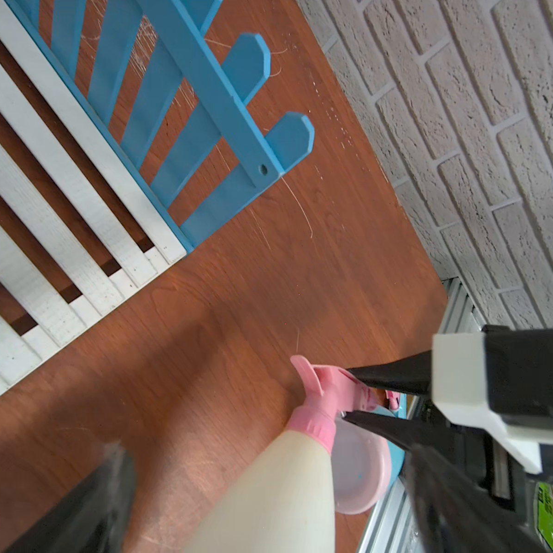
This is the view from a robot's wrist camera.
### how far r the fingers from the pink nozzle
I need it in cm. Number only.
14.0

